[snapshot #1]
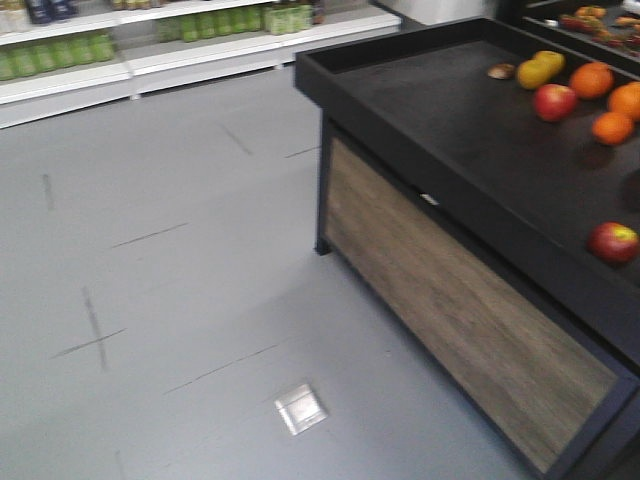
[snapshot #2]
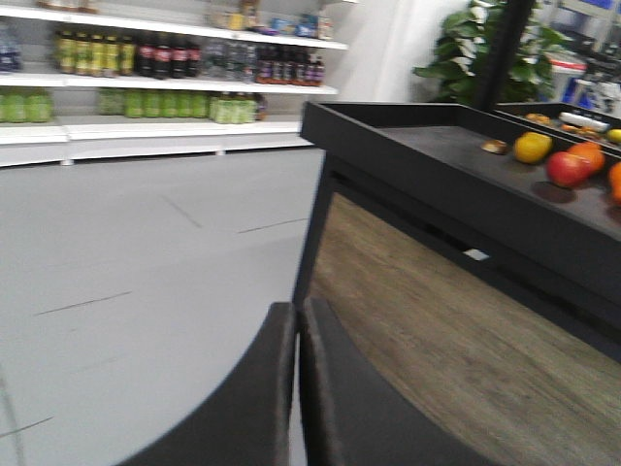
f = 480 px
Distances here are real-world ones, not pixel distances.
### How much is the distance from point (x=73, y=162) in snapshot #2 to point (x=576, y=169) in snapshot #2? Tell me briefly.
Close to 2.47 metres.

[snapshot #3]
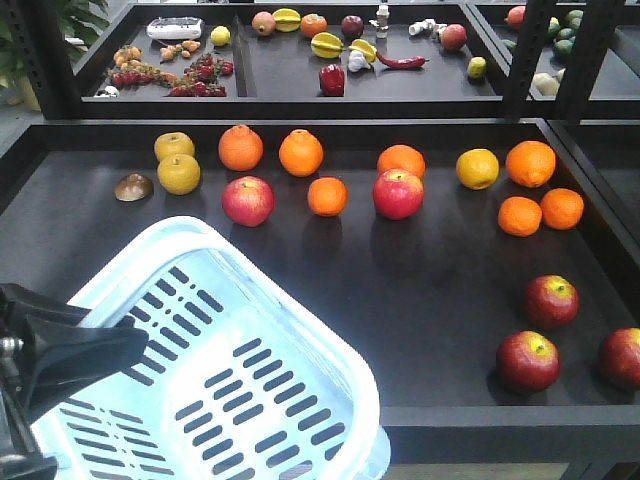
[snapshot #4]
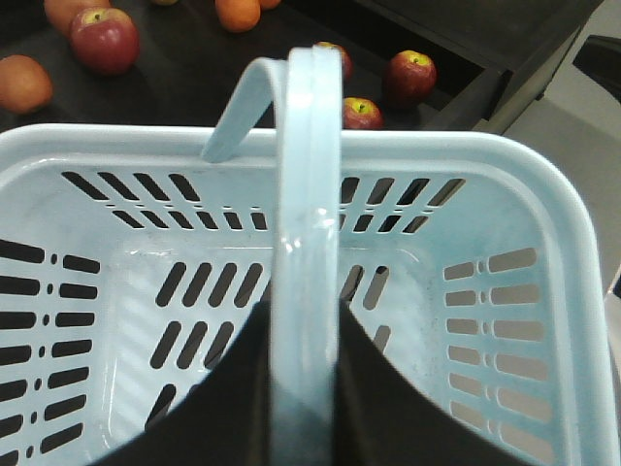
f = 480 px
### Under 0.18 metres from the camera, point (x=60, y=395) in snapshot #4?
no

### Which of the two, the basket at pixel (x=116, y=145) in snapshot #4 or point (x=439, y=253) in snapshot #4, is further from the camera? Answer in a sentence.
Point (x=439, y=253) in snapshot #4, it's more distant.

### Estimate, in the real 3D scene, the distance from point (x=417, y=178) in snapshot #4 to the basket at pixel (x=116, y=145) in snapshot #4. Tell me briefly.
Looks like 0.14 metres.

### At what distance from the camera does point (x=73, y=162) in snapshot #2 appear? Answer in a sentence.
It's about 2.71 metres away.

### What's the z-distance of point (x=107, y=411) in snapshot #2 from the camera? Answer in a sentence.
I'd estimate 1.35 metres.

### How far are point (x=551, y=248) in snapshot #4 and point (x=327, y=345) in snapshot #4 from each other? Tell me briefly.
Roughly 0.15 metres.

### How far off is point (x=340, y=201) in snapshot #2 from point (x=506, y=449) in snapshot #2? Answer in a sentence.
That's roughly 0.70 metres.

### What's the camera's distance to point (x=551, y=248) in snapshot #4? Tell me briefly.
Somewhere near 0.20 metres.

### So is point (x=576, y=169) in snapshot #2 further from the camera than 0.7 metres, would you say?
yes

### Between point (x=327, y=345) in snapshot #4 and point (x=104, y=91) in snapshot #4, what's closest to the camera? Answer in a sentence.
I'd say point (x=327, y=345) in snapshot #4.

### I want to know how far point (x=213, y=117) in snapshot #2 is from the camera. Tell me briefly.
Depth: 3.07 metres.

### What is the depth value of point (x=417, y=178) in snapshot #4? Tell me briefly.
Depth: 0.24 metres.

